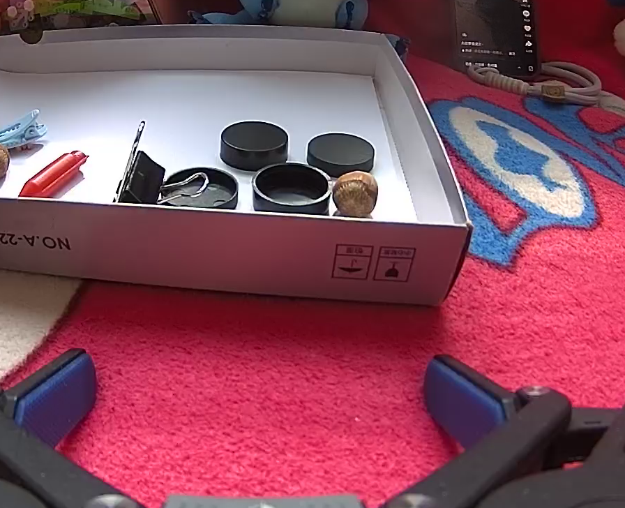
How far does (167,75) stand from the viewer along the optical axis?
13.10 inches

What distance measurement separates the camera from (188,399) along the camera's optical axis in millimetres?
145

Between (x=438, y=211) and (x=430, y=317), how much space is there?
43mm

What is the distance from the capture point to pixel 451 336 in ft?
0.57

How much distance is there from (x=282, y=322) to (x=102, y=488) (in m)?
0.12

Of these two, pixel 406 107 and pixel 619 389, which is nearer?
pixel 619 389

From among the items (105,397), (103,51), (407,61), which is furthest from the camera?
(407,61)

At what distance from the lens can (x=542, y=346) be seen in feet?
0.56

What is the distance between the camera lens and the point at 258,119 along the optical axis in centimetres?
28.6

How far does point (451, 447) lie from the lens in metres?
0.14

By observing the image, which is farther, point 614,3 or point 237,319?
point 614,3

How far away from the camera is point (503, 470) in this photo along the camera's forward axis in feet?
0.22

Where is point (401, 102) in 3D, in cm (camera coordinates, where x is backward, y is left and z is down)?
(-27.7, -5.0, -8.3)

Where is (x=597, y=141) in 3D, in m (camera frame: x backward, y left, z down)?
(-0.311, -0.196, -0.074)

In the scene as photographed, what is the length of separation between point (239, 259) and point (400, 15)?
33.4 centimetres

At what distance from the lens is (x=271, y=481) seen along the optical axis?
0.422 ft

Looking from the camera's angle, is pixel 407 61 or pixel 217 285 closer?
pixel 217 285

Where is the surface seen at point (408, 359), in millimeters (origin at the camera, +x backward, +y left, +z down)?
(-165, -31, 34)

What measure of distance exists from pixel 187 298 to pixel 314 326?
4.5cm

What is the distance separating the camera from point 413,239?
0.16 metres

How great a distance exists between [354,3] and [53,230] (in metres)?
0.29

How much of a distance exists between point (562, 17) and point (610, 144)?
0.567 ft

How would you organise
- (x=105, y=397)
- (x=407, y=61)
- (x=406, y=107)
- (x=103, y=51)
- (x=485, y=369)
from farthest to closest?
(x=407, y=61) > (x=103, y=51) > (x=406, y=107) > (x=485, y=369) > (x=105, y=397)
